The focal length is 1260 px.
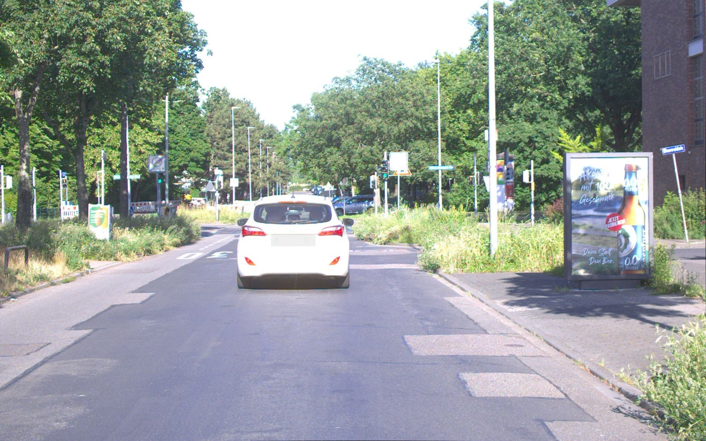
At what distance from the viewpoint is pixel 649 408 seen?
9355 millimetres

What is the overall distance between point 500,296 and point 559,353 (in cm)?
594

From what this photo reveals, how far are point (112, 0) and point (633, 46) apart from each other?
104ft

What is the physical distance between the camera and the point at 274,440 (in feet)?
25.8

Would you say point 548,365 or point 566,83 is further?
point 566,83

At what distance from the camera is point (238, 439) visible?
25.9 ft

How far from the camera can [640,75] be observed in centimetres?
6071

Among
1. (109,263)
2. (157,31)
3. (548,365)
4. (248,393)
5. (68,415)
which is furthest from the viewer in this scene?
(157,31)

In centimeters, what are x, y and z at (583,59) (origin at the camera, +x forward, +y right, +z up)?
(5872, 1083, 724)

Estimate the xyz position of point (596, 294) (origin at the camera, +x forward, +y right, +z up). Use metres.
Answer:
(17.88, 3.48, -1.11)

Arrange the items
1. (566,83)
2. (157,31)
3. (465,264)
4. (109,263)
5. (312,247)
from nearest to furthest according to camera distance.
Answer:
(312,247) < (465,264) < (109,263) < (157,31) < (566,83)

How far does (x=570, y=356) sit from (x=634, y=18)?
162 ft

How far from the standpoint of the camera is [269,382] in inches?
404

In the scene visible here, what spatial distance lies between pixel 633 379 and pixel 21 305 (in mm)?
10329

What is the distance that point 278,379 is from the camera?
1050 cm

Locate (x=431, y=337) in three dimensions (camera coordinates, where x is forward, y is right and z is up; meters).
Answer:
(13.41, 0.86, -1.29)

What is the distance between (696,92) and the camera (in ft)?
146

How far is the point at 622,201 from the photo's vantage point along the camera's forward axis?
60.8 feet

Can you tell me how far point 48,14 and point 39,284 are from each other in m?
11.9

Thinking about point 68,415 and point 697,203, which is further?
point 697,203

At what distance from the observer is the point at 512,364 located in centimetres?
1149

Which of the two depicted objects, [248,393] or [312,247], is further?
[312,247]

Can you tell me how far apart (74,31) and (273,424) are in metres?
24.2
